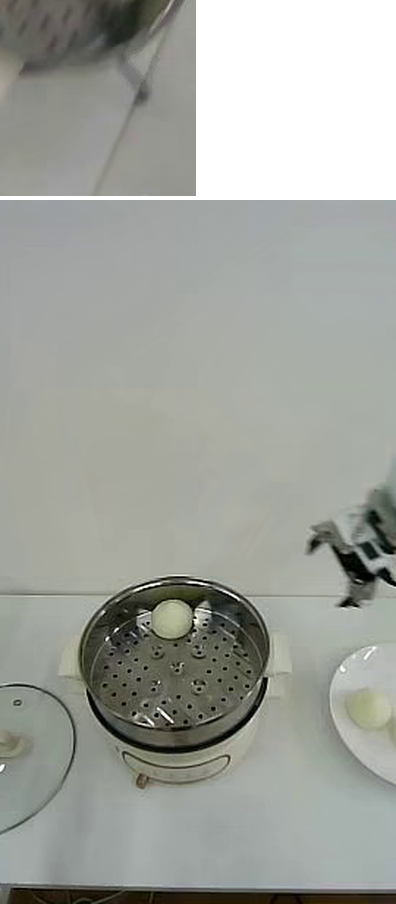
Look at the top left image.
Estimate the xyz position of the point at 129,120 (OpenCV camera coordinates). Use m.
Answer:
(0.048, 0.036, 0.628)

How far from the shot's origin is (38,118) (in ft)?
1.755

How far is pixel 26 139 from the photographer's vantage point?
526 millimetres

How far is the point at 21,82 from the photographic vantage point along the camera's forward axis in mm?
518

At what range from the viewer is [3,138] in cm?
50.5

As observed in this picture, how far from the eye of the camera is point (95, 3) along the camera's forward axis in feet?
1.306

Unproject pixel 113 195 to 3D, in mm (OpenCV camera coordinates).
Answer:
(22, 153, 609)

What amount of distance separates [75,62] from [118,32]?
54mm

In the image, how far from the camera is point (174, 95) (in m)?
0.676

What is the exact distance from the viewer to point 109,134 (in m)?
0.608

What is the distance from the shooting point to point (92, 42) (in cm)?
39.2

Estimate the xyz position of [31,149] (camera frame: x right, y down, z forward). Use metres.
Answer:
(-0.095, 0.072, 0.531)

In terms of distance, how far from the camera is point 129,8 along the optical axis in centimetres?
40.2
